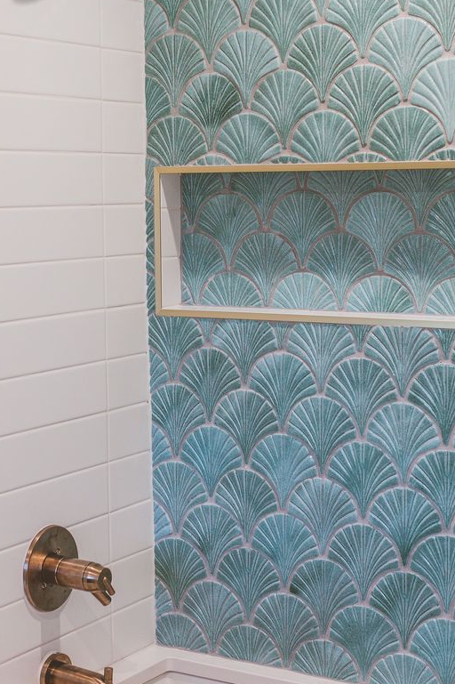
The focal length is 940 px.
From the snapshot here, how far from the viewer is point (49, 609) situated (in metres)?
1.62

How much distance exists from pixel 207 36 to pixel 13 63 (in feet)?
1.35

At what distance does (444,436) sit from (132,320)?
62cm

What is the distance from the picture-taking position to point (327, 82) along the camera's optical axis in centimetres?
162

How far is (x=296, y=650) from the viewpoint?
5.80ft

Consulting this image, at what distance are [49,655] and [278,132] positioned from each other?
100 cm

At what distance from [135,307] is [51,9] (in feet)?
1.88

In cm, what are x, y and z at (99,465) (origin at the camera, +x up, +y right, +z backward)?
(-23, -24, -174)

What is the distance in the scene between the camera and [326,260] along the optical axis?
1715 mm

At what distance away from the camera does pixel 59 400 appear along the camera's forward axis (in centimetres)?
164

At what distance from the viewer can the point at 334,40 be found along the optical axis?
1.61m

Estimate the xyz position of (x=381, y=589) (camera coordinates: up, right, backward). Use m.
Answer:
(-0.43, 0.27, -1.67)

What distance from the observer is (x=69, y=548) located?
1.66m

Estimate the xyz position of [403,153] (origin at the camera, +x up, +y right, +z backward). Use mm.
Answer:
(315, 295, -1569)

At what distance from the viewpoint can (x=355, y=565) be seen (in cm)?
169

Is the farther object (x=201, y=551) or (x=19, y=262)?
(x=201, y=551)

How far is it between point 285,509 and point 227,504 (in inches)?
4.8

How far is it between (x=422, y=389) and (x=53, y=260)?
0.66 m

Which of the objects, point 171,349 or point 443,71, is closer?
point 443,71

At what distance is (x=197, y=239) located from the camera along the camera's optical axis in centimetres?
185
